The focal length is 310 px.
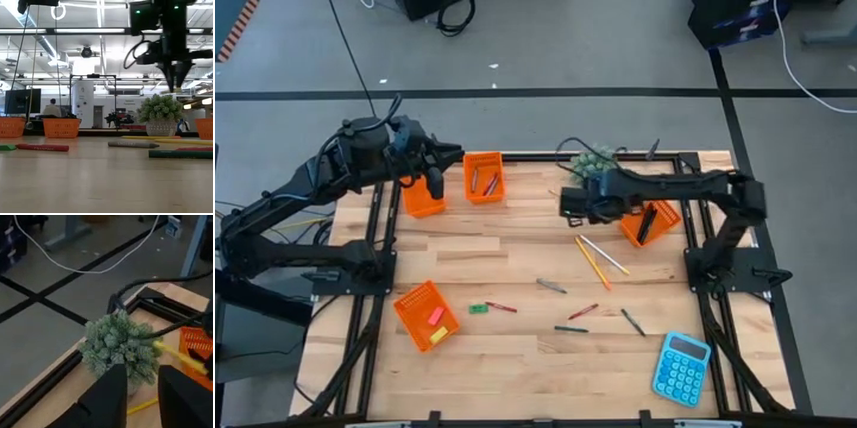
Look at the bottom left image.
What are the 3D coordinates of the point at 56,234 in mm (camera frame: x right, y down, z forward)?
(-485, -837, 3023)

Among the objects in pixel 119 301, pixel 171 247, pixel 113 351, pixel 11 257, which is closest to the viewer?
pixel 113 351

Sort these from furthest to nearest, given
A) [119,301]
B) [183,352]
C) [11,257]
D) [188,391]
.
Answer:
[11,257], [119,301], [183,352], [188,391]

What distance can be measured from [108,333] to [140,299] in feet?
1.081

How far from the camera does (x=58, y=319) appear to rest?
6.791 ft

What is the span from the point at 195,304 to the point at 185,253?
2536 millimetres

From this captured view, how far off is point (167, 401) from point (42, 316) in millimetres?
2019

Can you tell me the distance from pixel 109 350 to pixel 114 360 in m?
0.020

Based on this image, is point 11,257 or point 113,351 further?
point 11,257

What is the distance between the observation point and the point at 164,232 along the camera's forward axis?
362.2 cm

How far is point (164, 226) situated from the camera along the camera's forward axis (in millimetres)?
3752

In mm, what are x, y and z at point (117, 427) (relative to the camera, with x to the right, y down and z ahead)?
(3, 24, 71)

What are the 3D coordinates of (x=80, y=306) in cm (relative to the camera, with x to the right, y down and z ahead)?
(-18.4, -11.0, 225.2)

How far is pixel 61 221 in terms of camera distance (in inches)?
129.82

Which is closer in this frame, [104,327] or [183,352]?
[104,327]

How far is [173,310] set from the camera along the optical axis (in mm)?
829

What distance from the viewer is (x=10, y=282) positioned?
2.327 metres

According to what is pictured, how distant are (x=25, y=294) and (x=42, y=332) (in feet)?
1.429

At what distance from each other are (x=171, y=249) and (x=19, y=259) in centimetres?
158.5

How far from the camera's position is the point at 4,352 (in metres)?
1.747

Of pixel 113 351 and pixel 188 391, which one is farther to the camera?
pixel 113 351

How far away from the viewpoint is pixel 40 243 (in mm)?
2861

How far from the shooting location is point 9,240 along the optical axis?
239.7 centimetres
